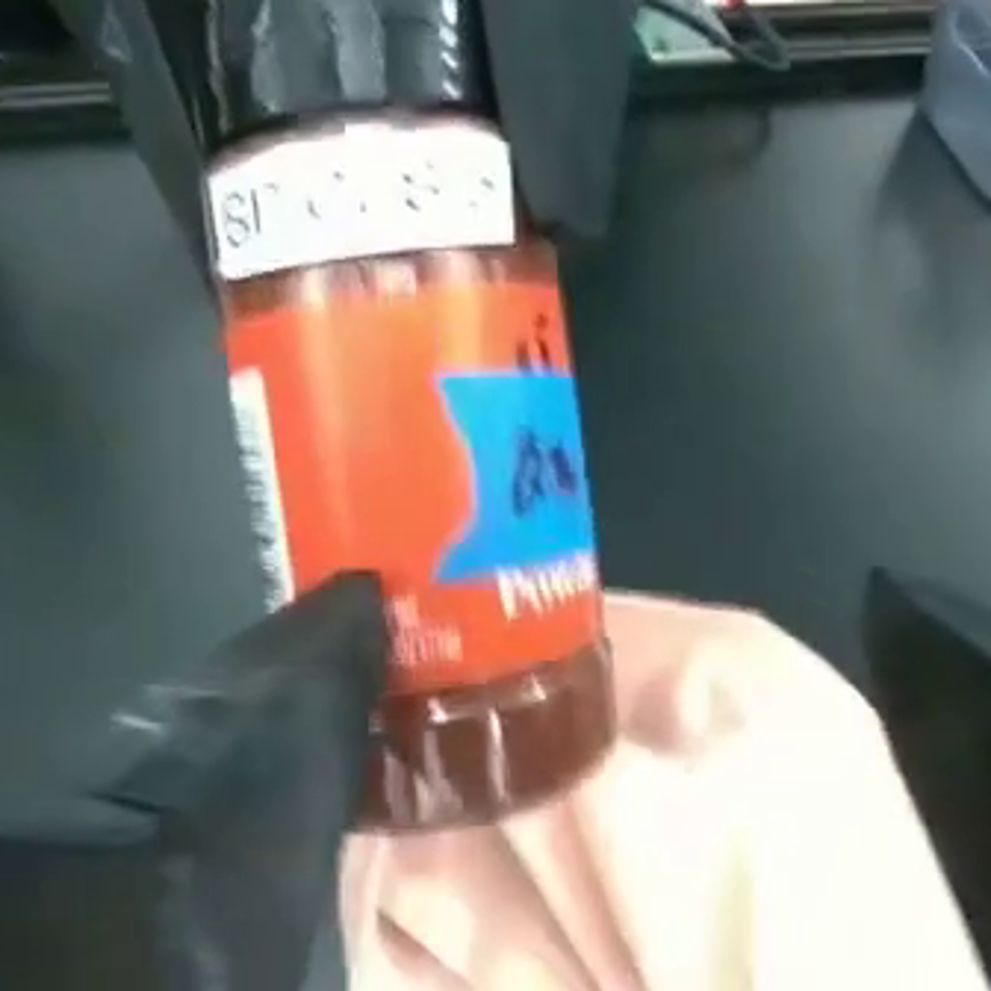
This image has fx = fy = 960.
Question: Is the pink cloth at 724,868 leftwards compared to the claw?
Answer: Nope

Question: How far ahead of your fingertips is the pink cloth, counting only the way the gripper faces? A rough figure will do.
Answer: 0.07 m

Question: How far must the arm move sideways so the gripper is aligned with the black lid? A rough figure will do.
Answer: Left 0.03 m

Question: How far is the white tag at 376,190 from me, looking through this camera? A rough figure will do.
Answer: 0.11 m

Question: Say whether the arm needs to shift left or right to align with the white tag at 376,190.
Answer: Left

Question: Vertically, in the tool's frame, how far is it from the tool tip's line to the pink cloth? A rough figure will do.
Answer: Down 0.11 m

Question: Vertically, in the tool's frame, how far is it from the tool tip's line to the white tag at 376,190? A rough figure will do.
Answer: Up 0.05 m

